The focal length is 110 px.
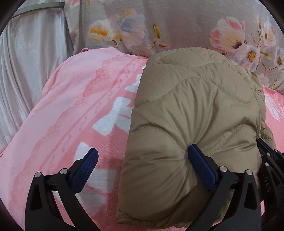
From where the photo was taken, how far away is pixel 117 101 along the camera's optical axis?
265mm

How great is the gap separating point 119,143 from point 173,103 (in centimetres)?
11.9

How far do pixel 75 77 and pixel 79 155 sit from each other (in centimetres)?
28.9

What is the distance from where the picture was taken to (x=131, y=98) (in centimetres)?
27.5

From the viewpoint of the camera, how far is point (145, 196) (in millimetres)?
67

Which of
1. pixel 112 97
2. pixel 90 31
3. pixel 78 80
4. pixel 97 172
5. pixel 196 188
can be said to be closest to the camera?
pixel 196 188

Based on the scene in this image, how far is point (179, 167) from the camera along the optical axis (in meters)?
0.080

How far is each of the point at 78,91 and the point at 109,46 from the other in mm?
314

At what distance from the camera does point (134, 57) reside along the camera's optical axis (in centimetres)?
45.9

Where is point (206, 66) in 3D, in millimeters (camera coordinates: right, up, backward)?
(89, 66, -121)

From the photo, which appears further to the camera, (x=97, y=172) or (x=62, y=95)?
(x=62, y=95)

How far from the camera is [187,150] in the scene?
3.76 inches

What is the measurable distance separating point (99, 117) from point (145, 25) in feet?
1.342

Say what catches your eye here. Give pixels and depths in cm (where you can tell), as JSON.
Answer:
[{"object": "pink blanket", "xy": [75, 99], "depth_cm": 28.7}, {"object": "tan quilted jacket", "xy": [191, 110]}]

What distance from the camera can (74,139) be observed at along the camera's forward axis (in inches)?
7.18

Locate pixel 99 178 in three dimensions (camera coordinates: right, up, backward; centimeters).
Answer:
(-6.1, -9.1, -13.1)

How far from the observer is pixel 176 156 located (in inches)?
3.37
